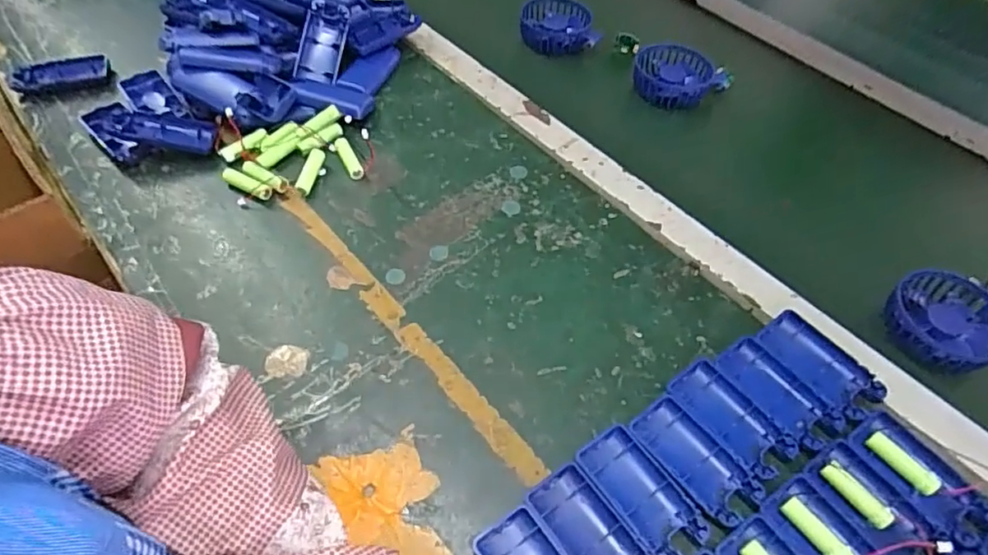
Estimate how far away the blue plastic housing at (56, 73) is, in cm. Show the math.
Edges: (10, 84), (112, 69)
Real size ≈ 11.7 cm
Size in pixels = sqrt((112 - 10)^2 + (84 - 69)^2) = 103 px
Focal length ≈ 590 px
Depth = focal length * real size / size in pixels = 590 * 11.7 / 103 = 67.0 cm
